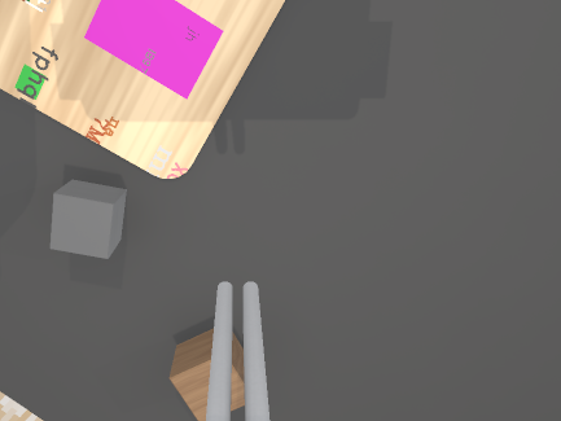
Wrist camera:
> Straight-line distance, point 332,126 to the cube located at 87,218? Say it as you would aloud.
one hundred thirteen millimetres
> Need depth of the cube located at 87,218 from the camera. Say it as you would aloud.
two hundred four millimetres
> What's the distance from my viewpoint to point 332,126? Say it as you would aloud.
two hundred twenty-seven millimetres
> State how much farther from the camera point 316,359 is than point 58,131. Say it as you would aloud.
forty-three millimetres
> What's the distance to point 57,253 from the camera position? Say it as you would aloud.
two hundred thirty-four millimetres
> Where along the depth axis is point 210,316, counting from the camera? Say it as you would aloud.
two hundred fifty millimetres
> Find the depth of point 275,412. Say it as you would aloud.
two hundred seventy millimetres
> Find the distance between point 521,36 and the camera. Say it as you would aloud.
two hundred twenty-three millimetres
